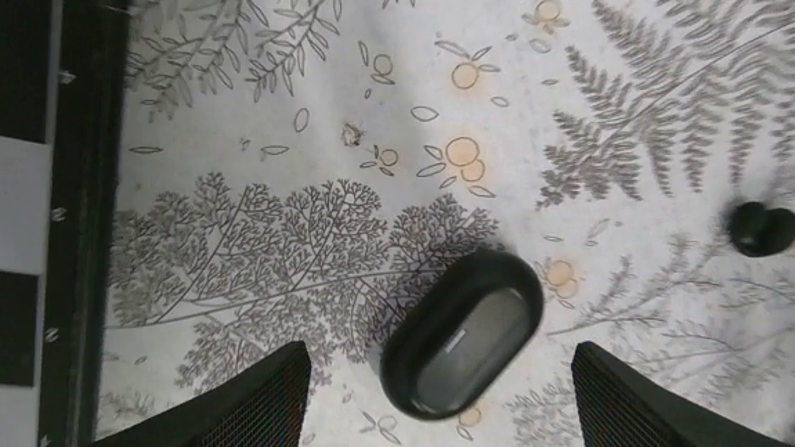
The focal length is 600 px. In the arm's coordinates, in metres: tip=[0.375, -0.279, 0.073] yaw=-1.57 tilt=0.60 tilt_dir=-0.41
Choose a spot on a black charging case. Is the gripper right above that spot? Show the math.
Black charging case: at (463, 334)
Where the gripper would land: (397, 271)
Gap right in the image ≈ 0.018 m
Gap up in the image ≈ -0.016 m
Image right, in the arm's axes = (cos(yaw), sin(yaw)) = (cos(-1.57), sin(-1.57)) = (0.001, -1.000)
Image up, in the arm's axes = (-sin(yaw), cos(yaw)) = (1.000, 0.001)
Move = gap right × image right + gap up × image up = 0.018 × (0.001, -1.000) + (-0.016) × (1.000, 0.001) = (-0.016, -0.018) m
New position = tip + move = (0.375, -0.279) + (-0.016, -0.018) = (0.359, -0.297) m
Length of the move = √((-0.016)² + (-0.018)²) = 0.024 m
Lined up (within 0.02 m)? 0.024 ≥ 0.02, so no
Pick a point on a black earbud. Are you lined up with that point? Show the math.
Black earbud: at (765, 227)
Where the gripper would land: (397, 271)
Gap right in the image ≈ 0.142 m
Gap up in the image ≈ 0.010 m
Image right, in the arm's axes = (cos(yaw), sin(yaw)) = (cos(-1.57), sin(-1.57)) = (0.001, -1.000)
Image up, in the arm's axes = (-sin(yaw), cos(yaw)) = (1.000, 0.001)
Move = gap right × image right + gap up × image up = 0.142 × (0.001, -1.000) + 0.010 × (1.000, 0.001) = (0.010, -0.142) m
New position = tip + move = (0.375, -0.279) + (0.010, -0.142) = (0.385, -0.421) m
Length of the move = √(0.010² + (-0.142)²) = 0.142 m
Lined up (within 0.02 m)? 0.142 ≥ 0.02, so no
